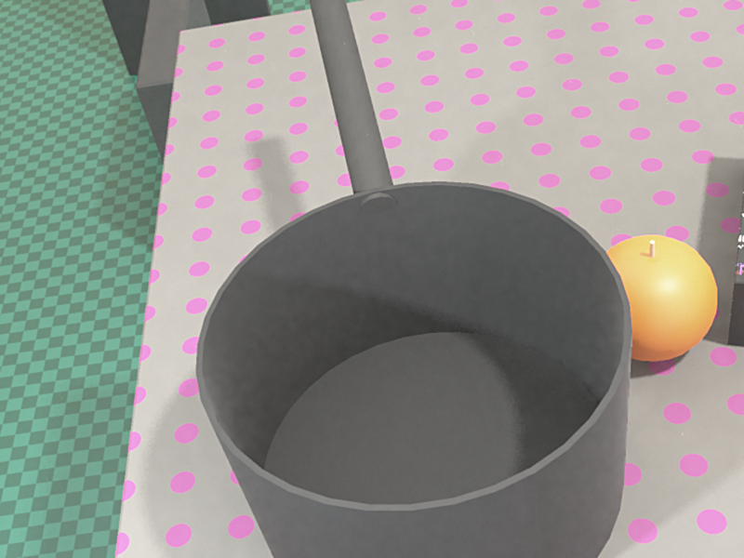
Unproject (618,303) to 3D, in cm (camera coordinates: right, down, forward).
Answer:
(11.3, 1.1, 51.1)

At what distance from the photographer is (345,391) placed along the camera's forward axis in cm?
63.4

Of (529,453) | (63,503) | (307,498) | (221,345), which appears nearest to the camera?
(307,498)

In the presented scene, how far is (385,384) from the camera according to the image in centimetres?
63.3

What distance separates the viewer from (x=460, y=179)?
29.71 inches

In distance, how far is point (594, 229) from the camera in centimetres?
70.1

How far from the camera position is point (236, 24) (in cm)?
94.0

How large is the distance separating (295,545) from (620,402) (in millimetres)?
158

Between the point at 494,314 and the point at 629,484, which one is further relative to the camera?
the point at 494,314

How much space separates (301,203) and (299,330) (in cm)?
17.0

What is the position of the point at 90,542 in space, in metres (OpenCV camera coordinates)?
(-0.396, 0.371, 1.570)

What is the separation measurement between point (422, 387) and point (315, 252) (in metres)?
0.102

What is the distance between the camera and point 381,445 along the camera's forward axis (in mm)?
603

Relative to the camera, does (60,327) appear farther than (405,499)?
Yes

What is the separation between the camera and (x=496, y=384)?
2.036 ft

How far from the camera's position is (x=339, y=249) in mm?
599

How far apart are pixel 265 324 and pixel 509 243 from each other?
5.32 inches

